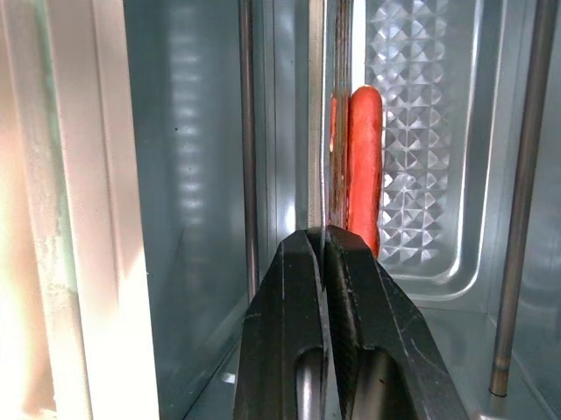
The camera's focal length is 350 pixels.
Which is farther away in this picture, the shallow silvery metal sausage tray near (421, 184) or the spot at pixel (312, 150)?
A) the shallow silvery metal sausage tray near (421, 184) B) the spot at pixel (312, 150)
A
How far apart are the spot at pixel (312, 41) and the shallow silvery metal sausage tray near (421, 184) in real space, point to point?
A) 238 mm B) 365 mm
A
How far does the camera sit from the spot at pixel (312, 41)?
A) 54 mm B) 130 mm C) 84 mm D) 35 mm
C
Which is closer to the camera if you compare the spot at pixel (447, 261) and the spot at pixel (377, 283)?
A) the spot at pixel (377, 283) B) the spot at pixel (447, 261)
A
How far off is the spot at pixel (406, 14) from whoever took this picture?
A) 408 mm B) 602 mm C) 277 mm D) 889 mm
C
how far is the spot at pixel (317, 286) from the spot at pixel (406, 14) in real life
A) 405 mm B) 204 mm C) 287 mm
C
